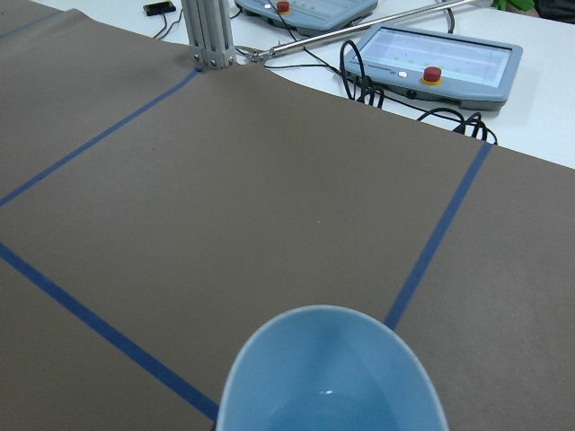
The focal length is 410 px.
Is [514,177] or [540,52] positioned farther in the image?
[540,52]

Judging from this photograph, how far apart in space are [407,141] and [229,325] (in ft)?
0.959

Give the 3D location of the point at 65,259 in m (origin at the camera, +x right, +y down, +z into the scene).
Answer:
(-0.201, 0.042, 0.374)

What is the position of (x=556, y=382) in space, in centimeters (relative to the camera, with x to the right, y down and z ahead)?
(18.6, 11.6, 28.5)

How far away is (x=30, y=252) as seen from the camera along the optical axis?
0.381 meters

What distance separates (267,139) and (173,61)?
0.800ft

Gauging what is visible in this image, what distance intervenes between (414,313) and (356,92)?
495mm

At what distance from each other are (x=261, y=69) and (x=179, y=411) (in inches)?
18.39

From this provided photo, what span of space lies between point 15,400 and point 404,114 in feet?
2.007

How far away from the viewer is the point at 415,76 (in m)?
0.699

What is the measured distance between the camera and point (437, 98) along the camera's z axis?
68.1cm

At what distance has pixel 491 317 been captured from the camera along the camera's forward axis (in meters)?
0.321

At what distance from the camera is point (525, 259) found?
1.175 feet

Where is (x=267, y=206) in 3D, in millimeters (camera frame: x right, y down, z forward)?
(-20, -7, 411)

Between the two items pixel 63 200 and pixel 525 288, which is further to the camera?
pixel 63 200

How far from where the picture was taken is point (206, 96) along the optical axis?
0.557 metres

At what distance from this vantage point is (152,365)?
303mm

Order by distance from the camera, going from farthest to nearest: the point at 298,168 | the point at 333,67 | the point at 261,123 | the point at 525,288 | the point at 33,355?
the point at 333,67, the point at 261,123, the point at 298,168, the point at 525,288, the point at 33,355

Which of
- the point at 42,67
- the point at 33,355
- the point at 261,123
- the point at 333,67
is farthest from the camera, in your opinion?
the point at 333,67

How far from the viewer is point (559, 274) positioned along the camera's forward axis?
13.63 inches

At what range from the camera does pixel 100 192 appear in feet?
1.421

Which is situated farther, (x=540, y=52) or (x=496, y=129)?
(x=540, y=52)

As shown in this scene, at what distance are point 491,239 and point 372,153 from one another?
155 mm
